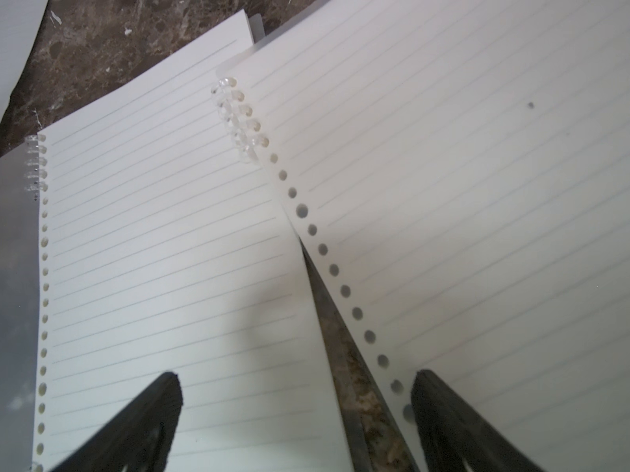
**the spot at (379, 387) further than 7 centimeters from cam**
yes

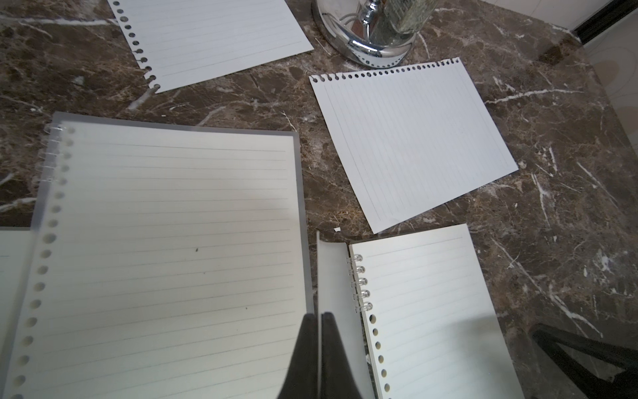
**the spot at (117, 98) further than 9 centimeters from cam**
yes

